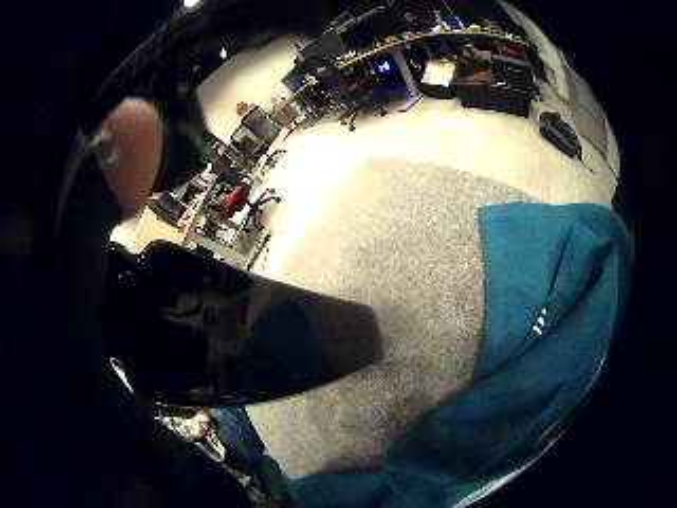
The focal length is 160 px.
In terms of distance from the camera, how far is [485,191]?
0.12 meters

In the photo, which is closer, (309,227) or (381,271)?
(381,271)

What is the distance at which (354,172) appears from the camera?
9.33 inches

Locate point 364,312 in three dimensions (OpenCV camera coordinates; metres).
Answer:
(0.017, 0.055, 0.123)

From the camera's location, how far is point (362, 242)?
0.568 ft

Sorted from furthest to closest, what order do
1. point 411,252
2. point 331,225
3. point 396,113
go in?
point 396,113 → point 331,225 → point 411,252

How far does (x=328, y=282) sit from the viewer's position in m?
0.17

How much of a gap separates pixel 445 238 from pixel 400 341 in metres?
0.10

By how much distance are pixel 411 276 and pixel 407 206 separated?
76mm

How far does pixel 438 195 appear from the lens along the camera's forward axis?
147 millimetres

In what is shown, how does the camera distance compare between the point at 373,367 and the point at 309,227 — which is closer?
the point at 373,367

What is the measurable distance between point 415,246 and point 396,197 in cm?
6.6

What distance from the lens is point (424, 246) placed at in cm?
13.5

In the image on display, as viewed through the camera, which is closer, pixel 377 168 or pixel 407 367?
pixel 407 367

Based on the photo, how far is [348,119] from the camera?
1823 millimetres

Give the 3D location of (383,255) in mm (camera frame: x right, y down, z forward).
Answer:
(39, 10, 153)

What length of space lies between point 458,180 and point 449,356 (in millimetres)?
165

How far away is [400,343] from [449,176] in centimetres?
17.5

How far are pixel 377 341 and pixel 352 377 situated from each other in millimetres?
44

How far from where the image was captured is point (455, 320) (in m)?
0.10

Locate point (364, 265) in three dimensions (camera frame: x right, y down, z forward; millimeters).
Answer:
(22, 21, 159)

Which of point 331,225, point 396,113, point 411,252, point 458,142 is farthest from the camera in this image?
point 396,113

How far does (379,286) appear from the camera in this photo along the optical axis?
14.2 cm
